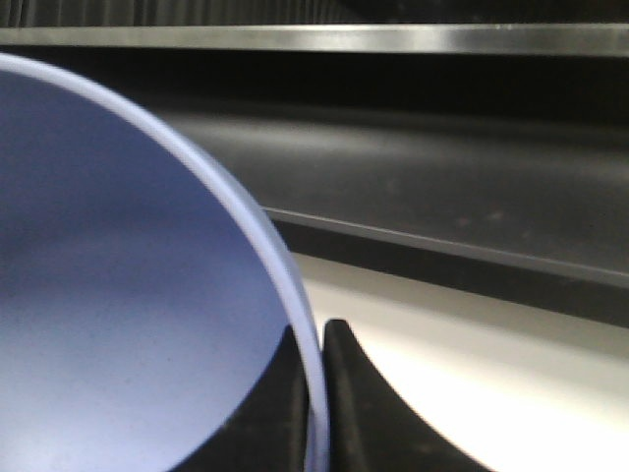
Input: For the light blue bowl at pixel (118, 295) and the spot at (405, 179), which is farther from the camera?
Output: Between the light blue bowl at pixel (118, 295) and the spot at (405, 179), the greater distance from the camera belongs to the spot at (405, 179).
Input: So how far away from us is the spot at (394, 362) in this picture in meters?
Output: The spot at (394, 362) lies at roughly 0.34 meters from the camera.
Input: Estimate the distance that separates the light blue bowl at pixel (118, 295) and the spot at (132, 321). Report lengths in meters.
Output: Taking depth into account, the light blue bowl at pixel (118, 295) and the spot at (132, 321) are 0.01 meters apart.
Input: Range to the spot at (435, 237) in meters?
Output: The range from the camera to the spot at (435, 237) is 0.28 meters.
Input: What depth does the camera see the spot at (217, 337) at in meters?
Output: The distance from the camera to the spot at (217, 337) is 0.14 meters.
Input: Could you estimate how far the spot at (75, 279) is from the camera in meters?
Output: The spot at (75, 279) is at a depth of 0.15 meters.
